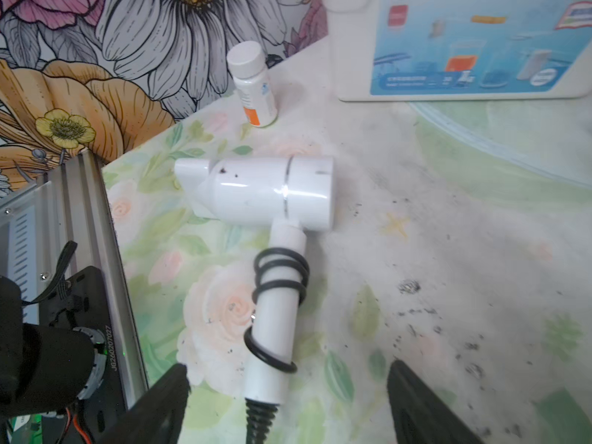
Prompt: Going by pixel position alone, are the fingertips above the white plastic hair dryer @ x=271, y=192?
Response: No

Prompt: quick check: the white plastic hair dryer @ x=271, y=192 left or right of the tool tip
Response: Left

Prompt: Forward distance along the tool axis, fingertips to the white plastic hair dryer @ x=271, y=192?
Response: 14.1 cm

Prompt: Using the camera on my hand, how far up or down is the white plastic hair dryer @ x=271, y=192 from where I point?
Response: 2.1 cm up

